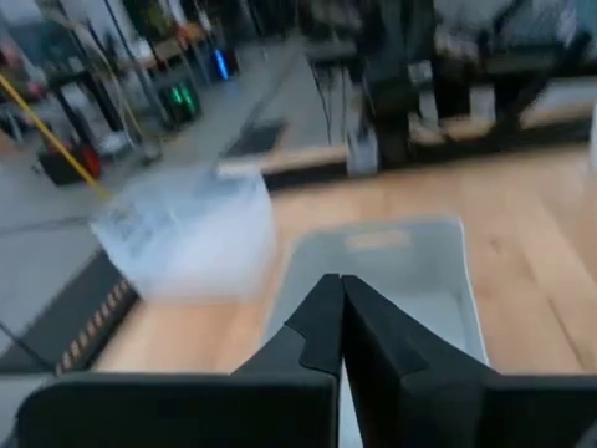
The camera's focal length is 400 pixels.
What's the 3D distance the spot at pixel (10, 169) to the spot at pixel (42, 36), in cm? It's about 202.4 centimeters.
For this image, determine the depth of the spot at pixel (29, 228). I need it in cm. Approximately 317.8 centimeters.
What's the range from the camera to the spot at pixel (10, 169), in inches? Depth: 185.8 inches.
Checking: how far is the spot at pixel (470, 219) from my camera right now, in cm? The camera is 50.9 centimeters from the spot at pixel (470, 219).
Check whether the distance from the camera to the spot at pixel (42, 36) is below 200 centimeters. nope
